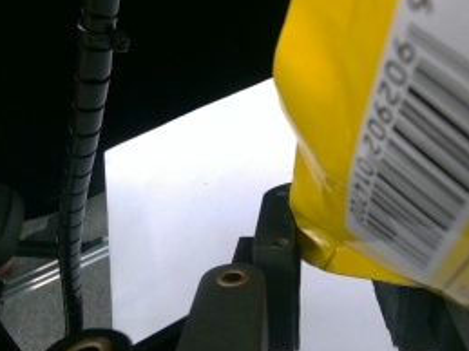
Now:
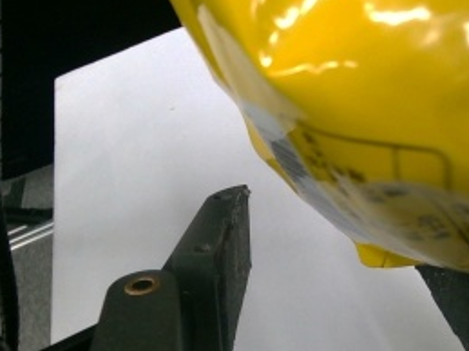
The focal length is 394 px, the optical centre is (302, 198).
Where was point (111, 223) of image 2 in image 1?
[157, 291]
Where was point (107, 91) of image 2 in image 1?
[149, 164]
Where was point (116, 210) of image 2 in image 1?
[161, 279]
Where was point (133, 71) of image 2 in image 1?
[171, 145]
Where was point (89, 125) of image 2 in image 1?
[135, 197]
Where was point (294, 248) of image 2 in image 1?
[311, 319]
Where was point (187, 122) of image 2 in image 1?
[219, 197]
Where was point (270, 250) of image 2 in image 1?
hidden
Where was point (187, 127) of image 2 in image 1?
[219, 202]
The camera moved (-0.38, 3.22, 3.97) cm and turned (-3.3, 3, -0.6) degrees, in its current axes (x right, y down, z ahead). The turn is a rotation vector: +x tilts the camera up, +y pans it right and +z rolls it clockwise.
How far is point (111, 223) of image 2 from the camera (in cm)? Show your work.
In image 1: (157, 291)
Lens distortion: small
Corrected for the turn = (157, 291) rotated by (3.3, -3, 0.6) degrees = (134, 267)
Disparity in y = 267 - 223 = 44 px
Pixels from centre = 267 - 198 = 69 px
Depth = (focal length * move down - pixels from centre * move ahead) / disparity = (394 * 3.22 - 69 * 3.97) / 44 = (1268.68 - 273.93) / 44 = 994.75 / 44 = 22.6 cm
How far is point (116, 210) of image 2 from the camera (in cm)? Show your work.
In image 1: (161, 279)
Lens distortion: small
Corrected for the turn = (161, 279) rotated by (3.3, -3, 0.6) degrees = (138, 255)
Disparity in y = 255 - 210 = 45 px
Pixels from centre = 255 - 198 = 57 px
Depth = (focal length * move down - pixels from centre * move ahead) / disparity = (394 * 3.22 - 57 * 3.97) / 45 = (1268.68 - 226.29) / 45 = 1042.39 / 45 = 23.2 cm
